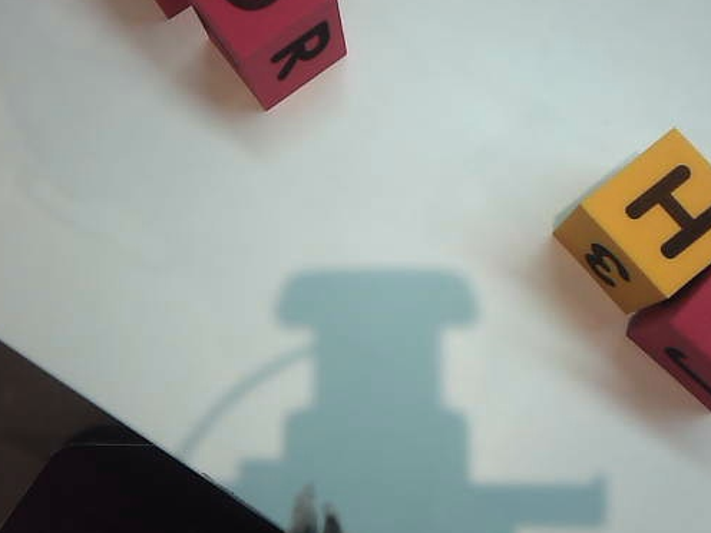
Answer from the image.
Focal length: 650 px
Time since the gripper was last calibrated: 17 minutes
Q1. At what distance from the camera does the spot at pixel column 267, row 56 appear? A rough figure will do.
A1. 29 cm

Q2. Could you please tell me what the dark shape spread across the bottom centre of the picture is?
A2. It is a shadow cast on the surface.

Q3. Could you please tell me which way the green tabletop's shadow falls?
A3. The tabletop is white, not green.

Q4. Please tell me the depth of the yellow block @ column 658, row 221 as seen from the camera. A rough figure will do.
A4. 25 cm

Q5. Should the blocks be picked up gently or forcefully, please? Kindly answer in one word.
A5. Gently

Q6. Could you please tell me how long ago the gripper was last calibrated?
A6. The gripper was last calibrated 17 minutes ago.

